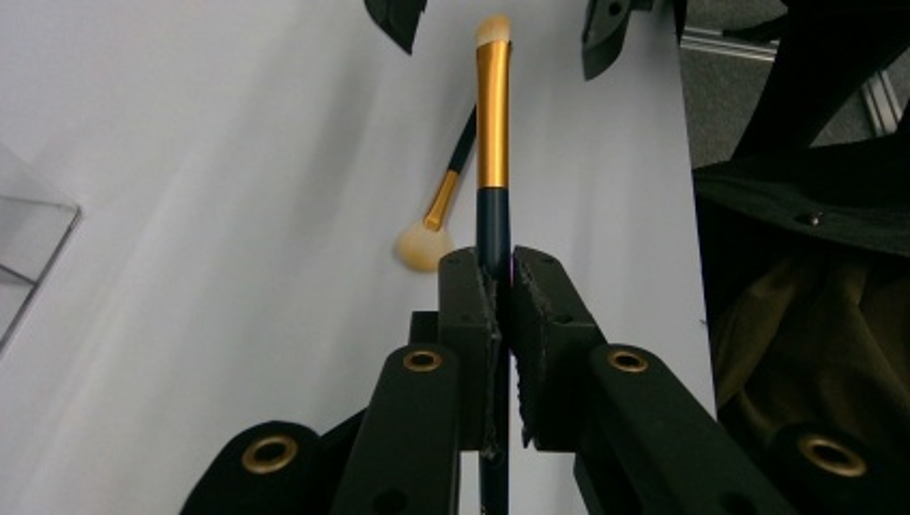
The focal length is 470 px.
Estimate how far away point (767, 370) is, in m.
0.28
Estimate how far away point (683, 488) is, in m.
0.05
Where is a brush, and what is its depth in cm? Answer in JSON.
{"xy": [426, 241], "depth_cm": 21.8}
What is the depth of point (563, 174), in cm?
24.7
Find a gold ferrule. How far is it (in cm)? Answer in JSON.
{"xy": [494, 50], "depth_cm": 9.2}
